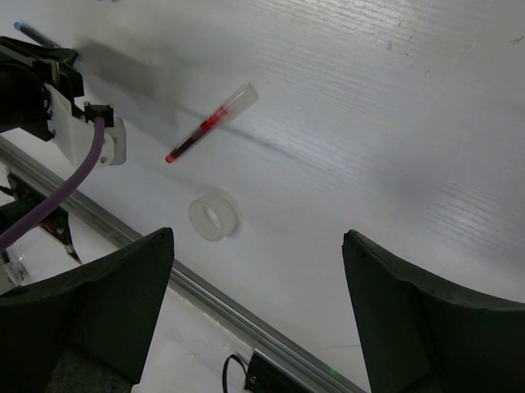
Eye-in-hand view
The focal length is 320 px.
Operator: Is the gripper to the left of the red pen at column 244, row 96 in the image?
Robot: No.
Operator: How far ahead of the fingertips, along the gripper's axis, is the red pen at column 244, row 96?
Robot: Still 158 mm.
